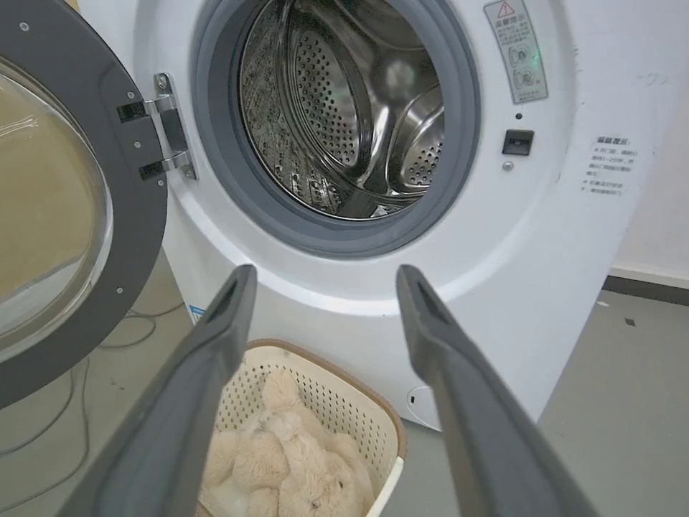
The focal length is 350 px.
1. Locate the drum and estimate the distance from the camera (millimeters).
(349, 122), 721 mm
